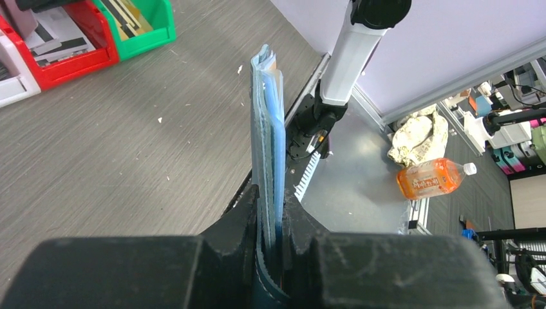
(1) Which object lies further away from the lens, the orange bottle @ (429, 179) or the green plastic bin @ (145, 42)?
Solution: The orange bottle.
